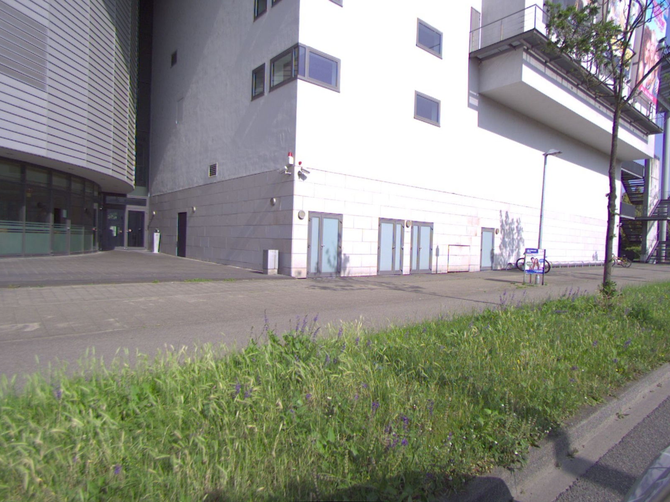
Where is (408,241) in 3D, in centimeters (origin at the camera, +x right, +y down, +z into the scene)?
(304, -38, 1712)

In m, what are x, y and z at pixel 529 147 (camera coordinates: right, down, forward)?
(11.23, -5.76, 23.74)

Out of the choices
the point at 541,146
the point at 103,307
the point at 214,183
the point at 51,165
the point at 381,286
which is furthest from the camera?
the point at 541,146

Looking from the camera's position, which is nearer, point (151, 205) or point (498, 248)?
point (498, 248)

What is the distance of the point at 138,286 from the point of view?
977 centimetres

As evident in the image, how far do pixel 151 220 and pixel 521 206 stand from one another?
21779 mm

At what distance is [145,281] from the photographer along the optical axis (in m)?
10.5

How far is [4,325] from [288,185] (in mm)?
9070

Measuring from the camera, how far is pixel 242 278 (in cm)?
1216

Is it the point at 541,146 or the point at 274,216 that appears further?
the point at 541,146

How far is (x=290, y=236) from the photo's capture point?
1364 centimetres

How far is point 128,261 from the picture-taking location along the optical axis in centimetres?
1543

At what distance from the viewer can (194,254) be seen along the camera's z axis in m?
20.0

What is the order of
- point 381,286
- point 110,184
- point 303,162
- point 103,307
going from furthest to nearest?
point 110,184 > point 303,162 > point 381,286 > point 103,307

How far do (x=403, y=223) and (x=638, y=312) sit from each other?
10138mm

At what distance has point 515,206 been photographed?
2277 cm

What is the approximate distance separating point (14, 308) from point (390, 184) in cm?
1251

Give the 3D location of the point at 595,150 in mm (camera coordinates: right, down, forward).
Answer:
(18907, -7041, 29906)

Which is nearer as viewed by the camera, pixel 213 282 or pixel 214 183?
pixel 213 282

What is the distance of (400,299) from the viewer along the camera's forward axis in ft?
31.7

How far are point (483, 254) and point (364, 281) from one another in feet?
32.8

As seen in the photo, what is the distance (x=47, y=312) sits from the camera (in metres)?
6.71

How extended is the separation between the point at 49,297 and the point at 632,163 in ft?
146
